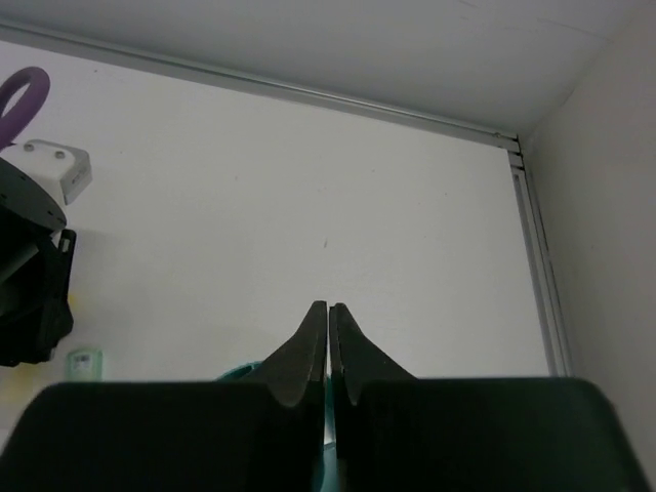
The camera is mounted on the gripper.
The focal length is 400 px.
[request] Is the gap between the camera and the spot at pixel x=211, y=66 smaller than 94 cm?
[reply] Yes
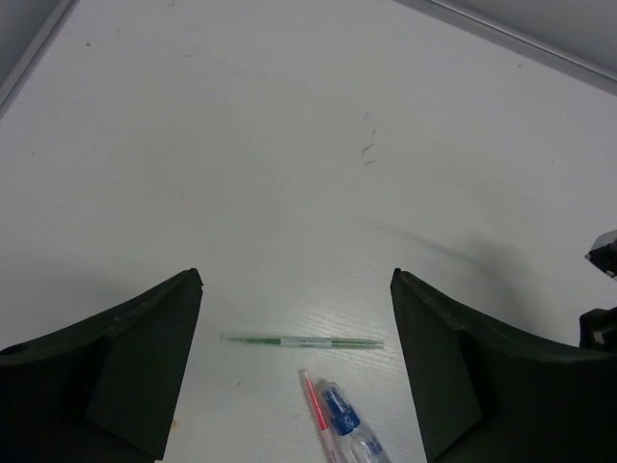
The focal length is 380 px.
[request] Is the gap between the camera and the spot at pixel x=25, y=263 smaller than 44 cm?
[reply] Yes
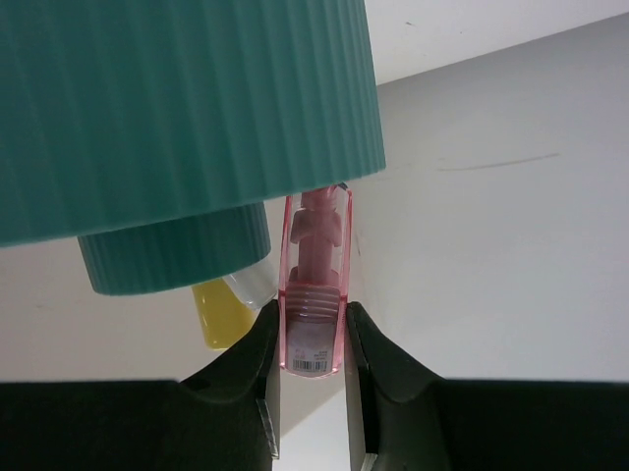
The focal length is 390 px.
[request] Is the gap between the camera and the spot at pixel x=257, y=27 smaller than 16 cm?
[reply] Yes
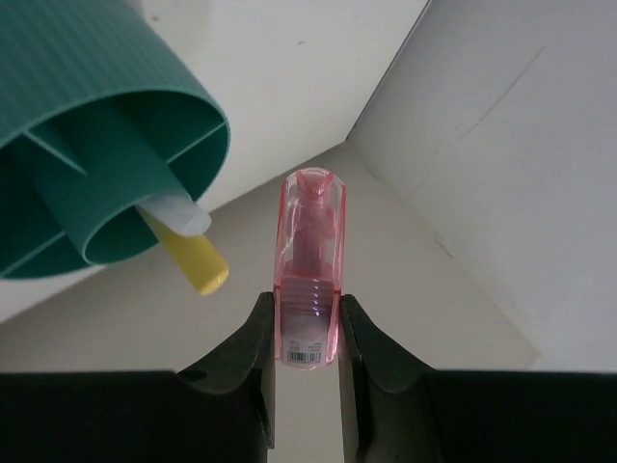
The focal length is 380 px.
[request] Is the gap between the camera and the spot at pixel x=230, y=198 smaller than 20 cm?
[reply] No
